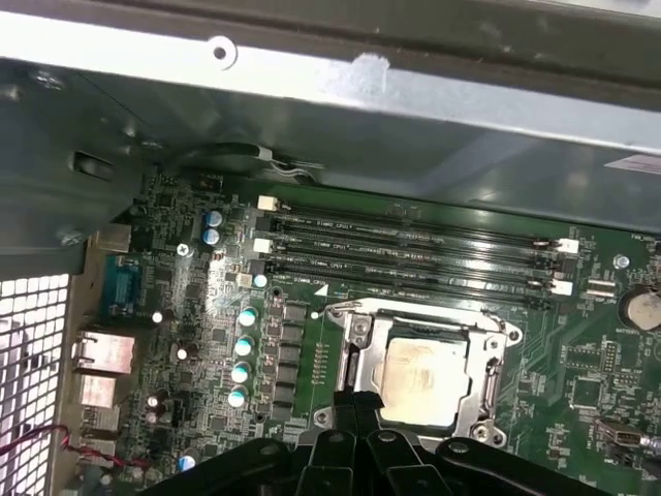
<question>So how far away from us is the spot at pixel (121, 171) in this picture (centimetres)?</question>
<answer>~14.7 centimetres</answer>
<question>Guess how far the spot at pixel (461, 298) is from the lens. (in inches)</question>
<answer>~8.4 inches</answer>
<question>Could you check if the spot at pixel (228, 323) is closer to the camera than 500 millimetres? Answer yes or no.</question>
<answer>Yes</answer>
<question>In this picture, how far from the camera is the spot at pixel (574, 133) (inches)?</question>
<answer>~2.5 inches</answer>
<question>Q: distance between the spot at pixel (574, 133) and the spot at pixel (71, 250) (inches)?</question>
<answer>~7.1 inches</answer>
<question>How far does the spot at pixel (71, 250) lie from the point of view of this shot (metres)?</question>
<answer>~0.170 metres</answer>
